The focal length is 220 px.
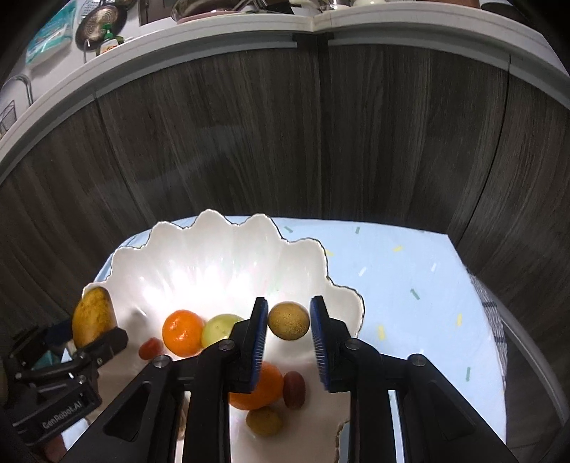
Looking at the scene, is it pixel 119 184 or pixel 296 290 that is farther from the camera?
pixel 119 184

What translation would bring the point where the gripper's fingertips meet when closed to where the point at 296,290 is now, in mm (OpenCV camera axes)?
(7, 5, 71)

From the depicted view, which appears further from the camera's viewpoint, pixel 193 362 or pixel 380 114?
pixel 380 114

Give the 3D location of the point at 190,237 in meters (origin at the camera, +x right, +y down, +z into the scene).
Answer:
(-0.109, -0.008, 0.228)

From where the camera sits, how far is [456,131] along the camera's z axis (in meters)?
0.203

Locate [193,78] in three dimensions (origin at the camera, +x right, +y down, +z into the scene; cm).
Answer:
(-16.4, -28.8, 27.3)

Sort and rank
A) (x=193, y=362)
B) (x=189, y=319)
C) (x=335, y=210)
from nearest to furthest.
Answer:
(x=193, y=362) → (x=189, y=319) → (x=335, y=210)

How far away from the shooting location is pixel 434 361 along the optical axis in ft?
0.511

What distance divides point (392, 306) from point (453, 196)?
0.656 feet

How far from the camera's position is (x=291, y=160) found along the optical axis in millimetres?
489

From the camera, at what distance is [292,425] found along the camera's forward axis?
0.126 meters

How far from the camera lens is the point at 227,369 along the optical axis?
6.6cm

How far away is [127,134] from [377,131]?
44.5 centimetres

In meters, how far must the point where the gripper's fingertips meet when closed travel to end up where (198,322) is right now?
0.099

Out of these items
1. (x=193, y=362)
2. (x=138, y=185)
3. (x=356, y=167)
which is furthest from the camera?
(x=356, y=167)

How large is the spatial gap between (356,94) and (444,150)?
0.641 feet

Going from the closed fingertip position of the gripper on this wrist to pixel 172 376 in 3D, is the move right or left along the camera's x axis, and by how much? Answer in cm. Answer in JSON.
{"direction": "left", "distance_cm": 4.1}

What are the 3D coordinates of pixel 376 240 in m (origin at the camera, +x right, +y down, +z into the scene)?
(0.117, -0.006, 0.276)

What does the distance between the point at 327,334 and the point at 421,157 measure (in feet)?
1.066

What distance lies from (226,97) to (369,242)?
1.153 ft

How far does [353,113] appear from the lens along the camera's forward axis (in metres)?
0.360

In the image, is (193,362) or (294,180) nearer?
(193,362)

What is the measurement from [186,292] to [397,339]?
0.231m

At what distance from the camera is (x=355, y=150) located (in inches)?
15.96

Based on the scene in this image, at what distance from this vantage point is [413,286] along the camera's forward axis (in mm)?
219

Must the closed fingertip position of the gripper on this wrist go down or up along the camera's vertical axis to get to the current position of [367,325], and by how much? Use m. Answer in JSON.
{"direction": "down", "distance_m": 0.043}

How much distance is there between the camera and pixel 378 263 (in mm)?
250
